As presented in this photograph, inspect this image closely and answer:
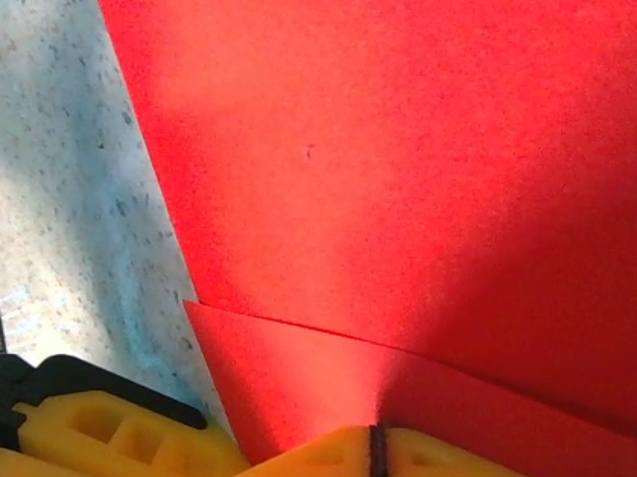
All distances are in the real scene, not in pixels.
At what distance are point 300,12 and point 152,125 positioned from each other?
55 millimetres

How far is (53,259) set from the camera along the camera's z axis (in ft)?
0.706

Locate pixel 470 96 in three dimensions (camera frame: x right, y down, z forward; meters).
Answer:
(0.017, -0.016, 0.066)

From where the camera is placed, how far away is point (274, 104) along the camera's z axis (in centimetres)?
9.4

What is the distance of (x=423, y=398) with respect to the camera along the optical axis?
8.4 cm

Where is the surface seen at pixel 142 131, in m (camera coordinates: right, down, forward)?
(-0.038, -0.023, 0.132)

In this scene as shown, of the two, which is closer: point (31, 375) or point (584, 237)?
point (584, 237)

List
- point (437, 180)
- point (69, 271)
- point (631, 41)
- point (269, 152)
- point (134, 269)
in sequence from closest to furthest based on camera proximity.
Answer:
point (631, 41), point (437, 180), point (269, 152), point (134, 269), point (69, 271)

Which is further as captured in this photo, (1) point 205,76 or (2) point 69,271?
(2) point 69,271

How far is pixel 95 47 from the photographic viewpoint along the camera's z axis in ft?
0.462

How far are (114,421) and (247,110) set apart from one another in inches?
3.05

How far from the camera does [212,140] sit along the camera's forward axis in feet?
0.365

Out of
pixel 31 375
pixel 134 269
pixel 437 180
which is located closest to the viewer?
pixel 437 180

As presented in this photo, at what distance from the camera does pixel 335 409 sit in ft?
0.335

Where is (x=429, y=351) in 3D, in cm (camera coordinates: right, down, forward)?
(1.5, 1.6, 8.1)

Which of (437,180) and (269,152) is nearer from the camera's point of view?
(437,180)

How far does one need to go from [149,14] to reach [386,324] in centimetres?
7.5

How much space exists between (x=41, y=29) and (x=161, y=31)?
0.227ft

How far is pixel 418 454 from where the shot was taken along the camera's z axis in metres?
0.079

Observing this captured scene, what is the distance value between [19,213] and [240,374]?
0.151m

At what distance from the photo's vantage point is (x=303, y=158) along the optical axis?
0.092m

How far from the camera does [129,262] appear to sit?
0.160m
